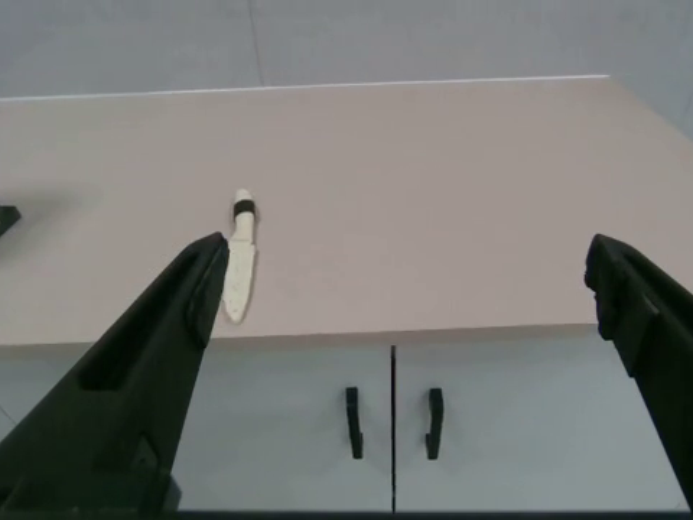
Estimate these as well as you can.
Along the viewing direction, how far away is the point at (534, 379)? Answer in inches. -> approx. 16.5 inches
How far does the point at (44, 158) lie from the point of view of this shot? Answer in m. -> approx. 0.656 meters
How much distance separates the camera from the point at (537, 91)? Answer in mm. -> approx. 746 millimeters
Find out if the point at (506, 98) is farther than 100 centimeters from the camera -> no
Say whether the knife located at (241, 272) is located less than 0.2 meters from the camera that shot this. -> no
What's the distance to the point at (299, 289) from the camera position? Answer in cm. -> approx. 42.1 centimeters
